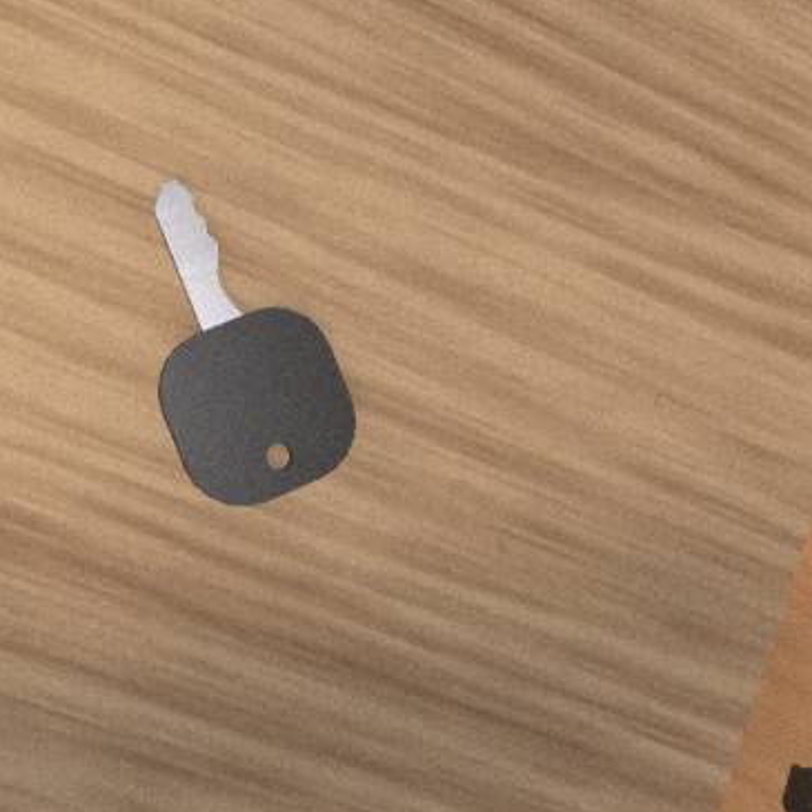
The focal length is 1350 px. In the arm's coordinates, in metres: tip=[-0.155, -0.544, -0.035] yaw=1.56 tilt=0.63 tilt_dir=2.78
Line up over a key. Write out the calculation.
Key: at (245, 379)
Where the gripper would land if lowered straight down: (204, 677)
Offset right in the image ≈ 0.005 m
Offset up in the image ≈ 0.043 m
Image right, in the arm's axes = (cos(yaw), sin(yaw)) = (cos(1.56), sin(1.56)) = (0.011, 1.000)
Image up, in the arm's axes = (-sin(yaw), cos(yaw)) = (-1.000, 0.011)
Move = offset right * image right + offset up * image up = 0.005 * (0.011, 1.000) + 0.043 * (-1.000, 0.011) = (-0.043, 0.005) m
Goal = tip + move = (-0.155, -0.544) + (-0.043, 0.005) = (-0.198, -0.539) m
Length of the move = sqrt((-0.043)^2 + 0.005^2) = 0.043 m
Lined up already (within 0.02 m)? 0.043 >= 0.02, so no
